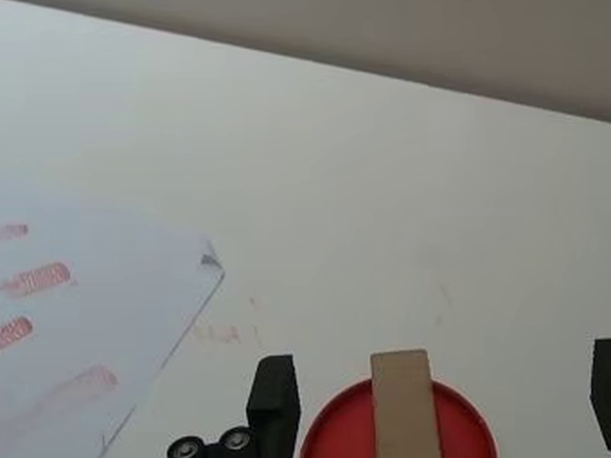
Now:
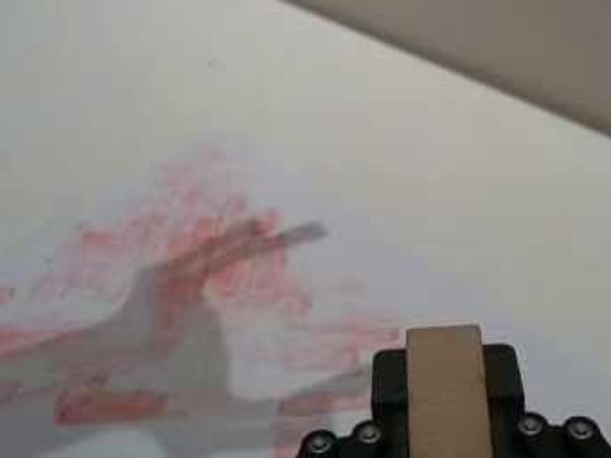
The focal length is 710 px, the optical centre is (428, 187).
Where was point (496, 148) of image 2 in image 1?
[59, 37]
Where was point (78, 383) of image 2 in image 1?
out of view
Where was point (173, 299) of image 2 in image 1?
out of view
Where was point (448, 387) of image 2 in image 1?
moved
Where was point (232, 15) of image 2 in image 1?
out of view
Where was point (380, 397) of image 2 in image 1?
on the gripper
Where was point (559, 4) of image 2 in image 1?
out of view
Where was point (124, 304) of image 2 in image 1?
out of view
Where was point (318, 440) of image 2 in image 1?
on the gripper
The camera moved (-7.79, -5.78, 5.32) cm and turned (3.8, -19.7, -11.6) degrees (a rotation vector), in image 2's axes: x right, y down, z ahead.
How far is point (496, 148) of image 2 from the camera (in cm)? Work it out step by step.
In image 1: (59, 37)
Lens distortion: small
With the camera's turn undone = (59, 37) rotated by (-3.8, 19.7, 11.6) degrees = (360, 58)
Parallax in x = 360 - 496 = -136 px
Pixels from centre = 360 - 428 = -68 px
Depth = (focal length * move right - pixels from centre * move ahead) / parallax = (710 * (-7.79) - (-68) * 5.32) / (-136) = (-5530.9 - (-361.76)) / (-136) = -5169.14 / (-136) = 38.0 cm
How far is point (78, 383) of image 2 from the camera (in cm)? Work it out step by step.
In image 1: out of view, so can't triangulate
Depth ≈ 29.6 cm
